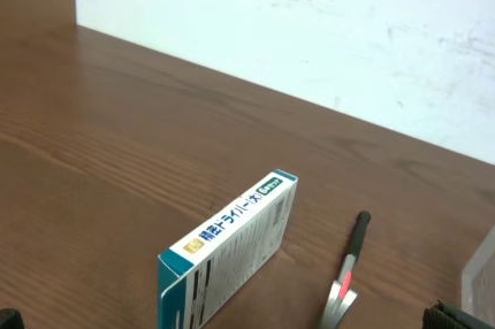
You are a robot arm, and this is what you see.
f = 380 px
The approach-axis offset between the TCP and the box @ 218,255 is 4.6 inches.
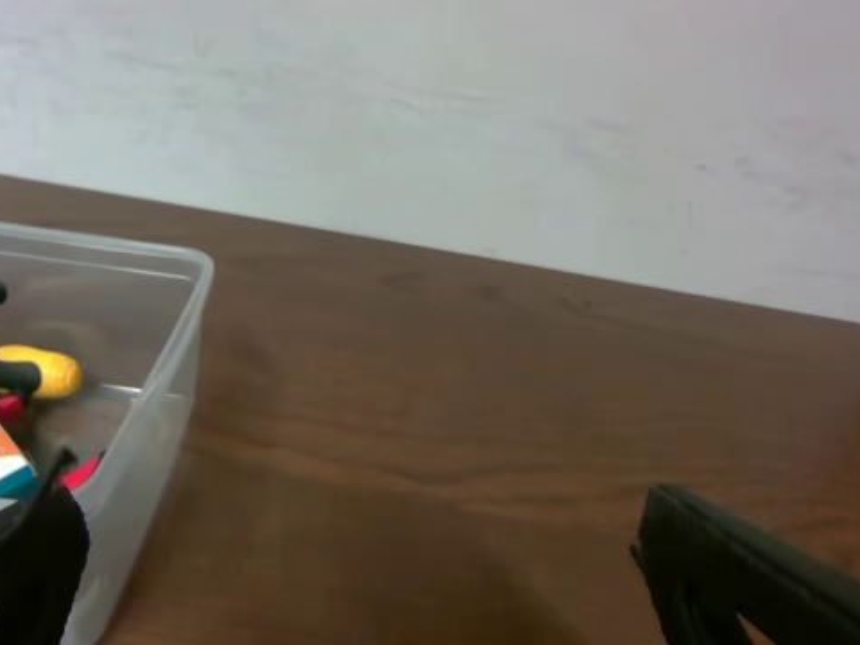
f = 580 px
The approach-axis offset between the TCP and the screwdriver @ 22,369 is 7.5 inches.
